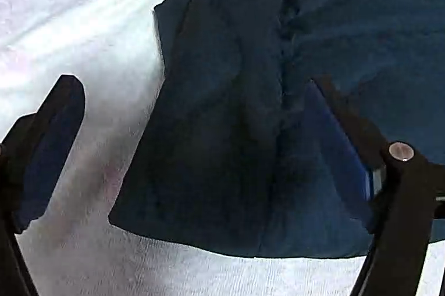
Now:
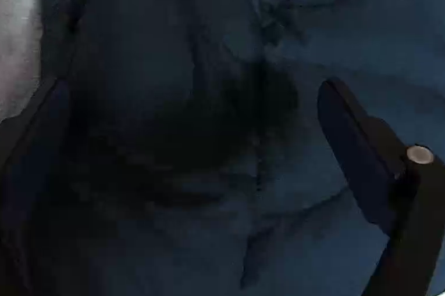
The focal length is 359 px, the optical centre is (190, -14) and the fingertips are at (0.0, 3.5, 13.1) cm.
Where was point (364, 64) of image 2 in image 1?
[360, 32]
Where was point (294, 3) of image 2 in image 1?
[304, 15]
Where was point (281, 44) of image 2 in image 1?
[294, 39]
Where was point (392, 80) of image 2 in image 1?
[382, 35]
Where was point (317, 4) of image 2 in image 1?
[321, 10]
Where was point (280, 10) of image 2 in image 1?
[294, 21]
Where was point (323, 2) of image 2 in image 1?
[325, 8]
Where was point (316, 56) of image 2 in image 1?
[321, 37]
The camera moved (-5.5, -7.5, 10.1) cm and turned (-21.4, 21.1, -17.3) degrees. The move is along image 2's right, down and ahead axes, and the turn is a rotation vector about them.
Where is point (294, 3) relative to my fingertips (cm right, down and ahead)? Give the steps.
In image 1: (304, 15)
Lens distortion: small
Without the rotation = (304, 15) rotated by (21.4, -21.1, 17.3) degrees = (177, -107)
Parallax in x = 177 − 294 = -117 px
Pixels from centre = 177 − 190 = -13 px
Depth = (focal length × move right − pixels from centre × move ahead) ÷ parallax = (359 × (-5.5) − (-13) × 10.1) ÷ (-117) = (-1974.5 − (-131.3)) ÷ (-117) = -1843.2 ÷ (-117) = 15.8 cm
Right of the camera ≈ 4.7 cm
Down from the camera ≈ 0.8 cm
Offset = (right, down, depth) − fingertips = (4.7, 0.8, 15.8) − (0.0, 3.5, 13.1) = (4.7, -2.7, 2.7) cm
Between the fingers? no
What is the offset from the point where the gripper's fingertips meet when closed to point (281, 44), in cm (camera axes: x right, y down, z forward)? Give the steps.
In image 1: (294, 39)
Lens distortion: small
Without the rotation = (294, 39) rotated by (21.4, -21.1, 17.3) degrees = (160, -88)
Parallax in y = -88 − 44 = -132 px
Pixels from centre = -88 − (-14) = -74 px
Depth = (focal length × move down − pixels from centre × move ahead) ÷ parallax = (359 × (-7.5) − (-74) × 10.1) ÷ (-132) = (-2692.5 − (-747.4)) ÷ (-132) = -1945.1 ÷ (-132) = 14.7 cm
Right of the camera ≈ 3.9 cm
Down from the camera ≈ 2.5 cm
Offset = (right, down, depth) − fingertips = (3.9, 2.5, 14.7) − (0.0, 3.5, 13.1) = (3.9, -1.0, 1.6) cm
Between the fingers? no
